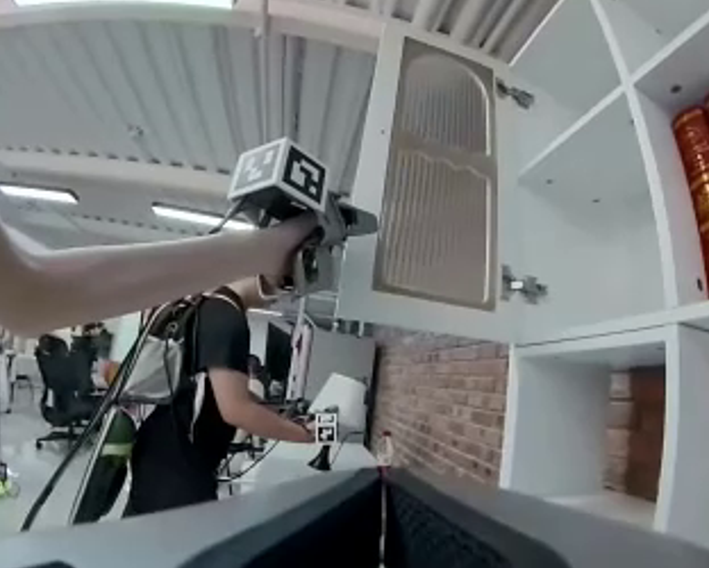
The camera depth at the surface at (244,144) is 279 centimeters.
The distance between the lens and the surface at (119,235) is 418 centimeters.
The distance of the surface at (244,144) from the surface at (601,241) is about 284 centimeters.
Measured point to point, the surface at (194,162) and the surface at (119,235) are 201 centimeters apart.
From the lens, the surface at (396,294) is about 51 centimeters away.
The surface at (194,162) has a depth from the camera of 312 centimeters.
From the lens, the surface at (569,21) is about 52 centimeters away.
